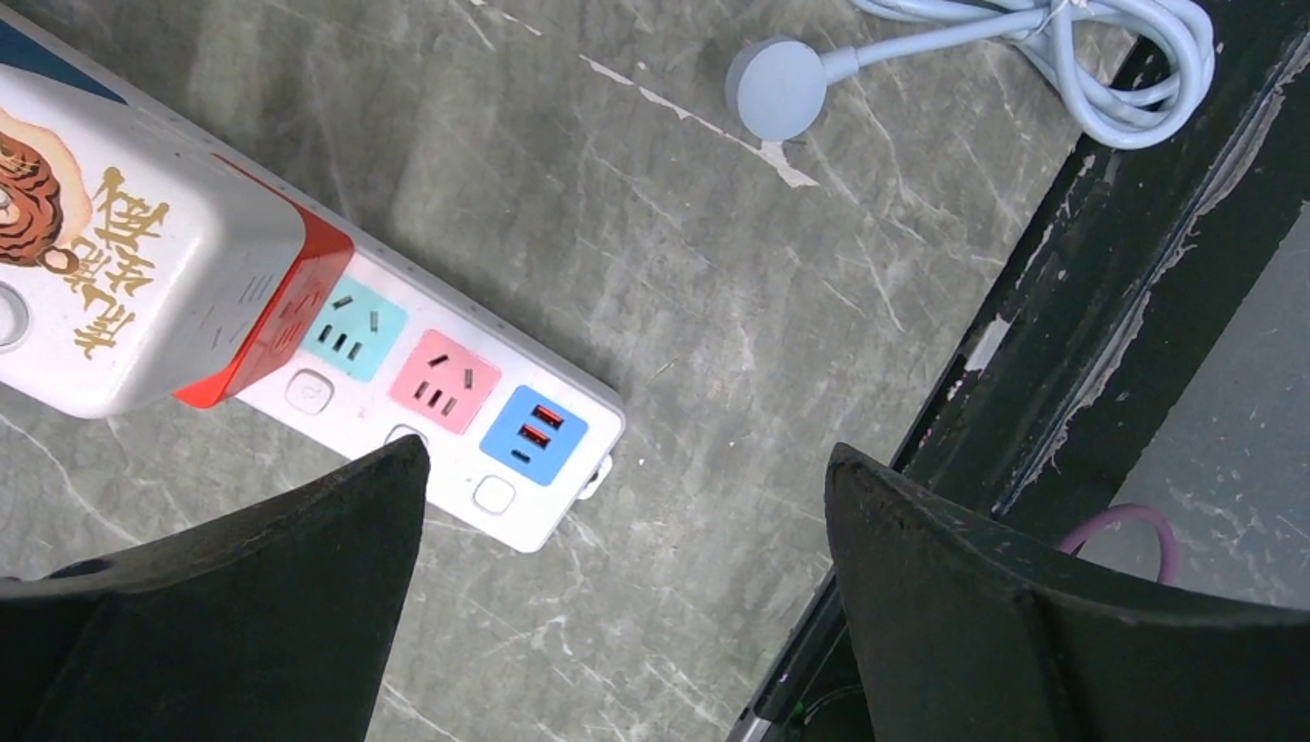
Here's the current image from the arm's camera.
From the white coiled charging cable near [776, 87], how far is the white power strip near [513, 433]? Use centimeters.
Around 17.0 centimeters
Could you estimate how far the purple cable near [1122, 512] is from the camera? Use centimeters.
Around 35.7 centimeters
